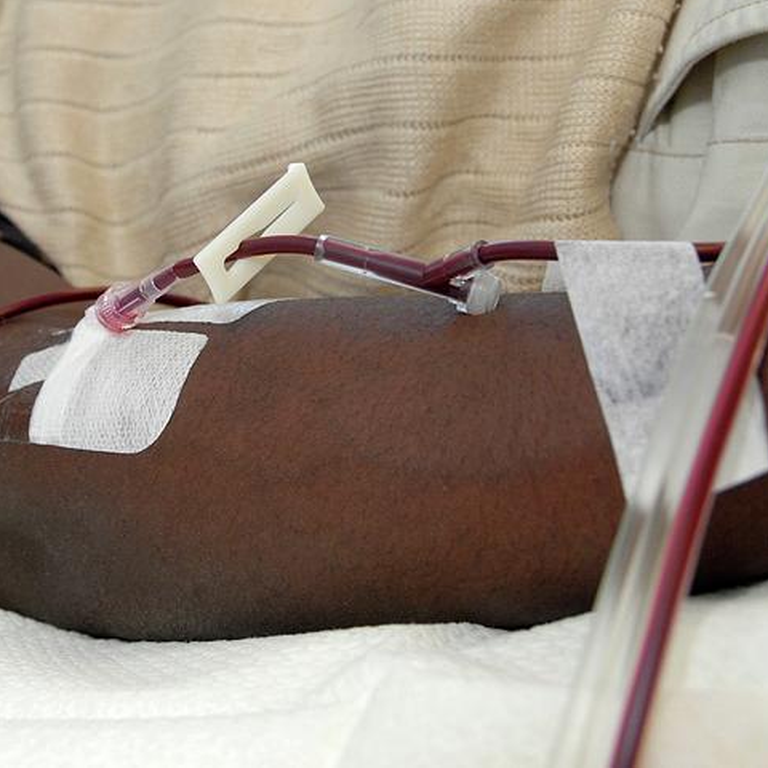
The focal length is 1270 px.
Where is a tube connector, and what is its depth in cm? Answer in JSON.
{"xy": [132, 300], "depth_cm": 31.8}
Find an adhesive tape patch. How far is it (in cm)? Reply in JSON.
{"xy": [645, 346], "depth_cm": 23.9}
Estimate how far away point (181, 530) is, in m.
0.29
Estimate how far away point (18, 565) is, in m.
0.32
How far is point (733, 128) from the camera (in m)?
0.33
